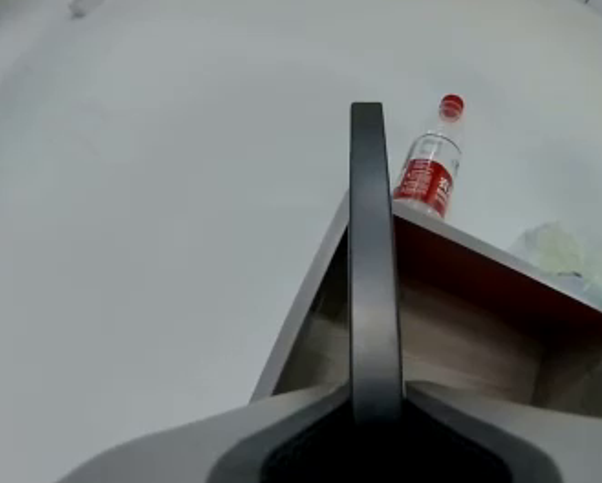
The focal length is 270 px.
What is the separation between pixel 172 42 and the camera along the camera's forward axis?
0.496 m

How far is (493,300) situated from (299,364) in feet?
0.746

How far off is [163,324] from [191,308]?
1.61 inches

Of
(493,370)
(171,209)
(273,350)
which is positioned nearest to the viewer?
(273,350)

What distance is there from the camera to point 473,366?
0.880ft

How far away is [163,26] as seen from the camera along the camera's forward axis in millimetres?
525

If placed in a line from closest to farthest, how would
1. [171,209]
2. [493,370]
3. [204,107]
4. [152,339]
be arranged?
[493,370]
[152,339]
[171,209]
[204,107]

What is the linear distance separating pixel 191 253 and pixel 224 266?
0.157 feet

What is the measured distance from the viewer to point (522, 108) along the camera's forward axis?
38.1cm

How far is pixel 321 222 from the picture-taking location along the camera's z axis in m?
0.340

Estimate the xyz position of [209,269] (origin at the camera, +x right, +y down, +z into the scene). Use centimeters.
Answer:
(-11.1, 3.4, 33.7)

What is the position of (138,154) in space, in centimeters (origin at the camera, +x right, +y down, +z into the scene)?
(-25.4, -13.1, 40.6)

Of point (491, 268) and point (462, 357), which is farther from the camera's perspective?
point (462, 357)

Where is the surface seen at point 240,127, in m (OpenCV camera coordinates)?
(-0.093, -0.168, 0.401)

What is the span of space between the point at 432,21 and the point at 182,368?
0.789m

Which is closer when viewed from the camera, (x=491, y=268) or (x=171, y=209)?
(x=491, y=268)

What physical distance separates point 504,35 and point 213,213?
75.7cm

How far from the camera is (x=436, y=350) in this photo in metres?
0.281

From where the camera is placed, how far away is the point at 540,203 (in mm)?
320

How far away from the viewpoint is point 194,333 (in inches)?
12.42

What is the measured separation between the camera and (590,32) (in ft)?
1.643

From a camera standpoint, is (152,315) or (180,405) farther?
(152,315)

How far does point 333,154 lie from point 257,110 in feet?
0.474
